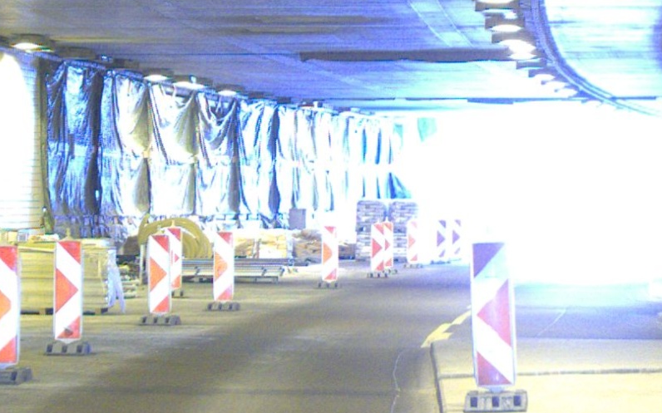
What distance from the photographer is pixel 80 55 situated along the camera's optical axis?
53.6 m

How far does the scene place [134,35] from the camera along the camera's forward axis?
50.1 metres

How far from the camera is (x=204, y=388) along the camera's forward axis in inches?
951

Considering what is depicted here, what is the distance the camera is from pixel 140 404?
22136mm

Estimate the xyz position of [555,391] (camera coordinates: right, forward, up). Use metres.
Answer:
(1.72, 22.06, -1.42)

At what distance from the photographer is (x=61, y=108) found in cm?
5236

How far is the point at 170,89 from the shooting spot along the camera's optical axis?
63.3 metres

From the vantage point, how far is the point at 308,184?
79.9 metres

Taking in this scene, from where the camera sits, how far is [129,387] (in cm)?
2410

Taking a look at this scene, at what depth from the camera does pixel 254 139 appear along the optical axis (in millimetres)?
73097

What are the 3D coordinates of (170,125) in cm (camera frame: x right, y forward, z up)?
(-358, 6331, 180)

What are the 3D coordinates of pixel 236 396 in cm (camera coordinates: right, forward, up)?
(-77, 2321, -154)
